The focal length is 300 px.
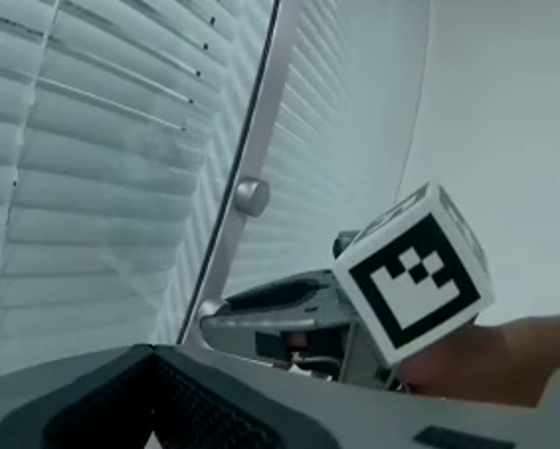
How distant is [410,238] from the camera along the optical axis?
6.58 inches

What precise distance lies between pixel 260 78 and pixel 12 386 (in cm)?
28.2

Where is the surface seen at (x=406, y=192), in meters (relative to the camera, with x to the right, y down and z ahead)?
(0.549, -0.128, 1.359)

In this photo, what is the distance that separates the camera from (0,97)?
0.110 m

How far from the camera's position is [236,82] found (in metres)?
0.259

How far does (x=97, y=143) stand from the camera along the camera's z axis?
6.99 inches

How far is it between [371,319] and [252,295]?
5.12 inches

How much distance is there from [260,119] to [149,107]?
0.351ft

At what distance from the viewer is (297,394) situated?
0.081 meters

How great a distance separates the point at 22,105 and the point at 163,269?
19.7 centimetres

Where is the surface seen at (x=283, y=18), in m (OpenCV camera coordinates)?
(0.017, -0.194, 0.262)

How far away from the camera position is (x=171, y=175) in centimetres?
24.5

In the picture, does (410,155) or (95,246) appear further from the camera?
(410,155)

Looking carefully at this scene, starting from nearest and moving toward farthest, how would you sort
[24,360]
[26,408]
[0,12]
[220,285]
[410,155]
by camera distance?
[26,408], [0,12], [24,360], [220,285], [410,155]

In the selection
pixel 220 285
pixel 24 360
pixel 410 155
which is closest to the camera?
pixel 24 360

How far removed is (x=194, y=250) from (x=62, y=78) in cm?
19.2

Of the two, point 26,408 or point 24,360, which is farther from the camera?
point 24,360

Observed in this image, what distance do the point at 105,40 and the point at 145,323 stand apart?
264 millimetres

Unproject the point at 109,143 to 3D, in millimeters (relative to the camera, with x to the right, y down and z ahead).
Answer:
(-119, -60, 186)

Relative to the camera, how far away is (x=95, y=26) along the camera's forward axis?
5.81 inches

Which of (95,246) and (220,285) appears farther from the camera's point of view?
(220,285)

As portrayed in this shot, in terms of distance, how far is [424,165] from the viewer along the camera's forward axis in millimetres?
1350

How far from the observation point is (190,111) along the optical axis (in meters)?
0.241
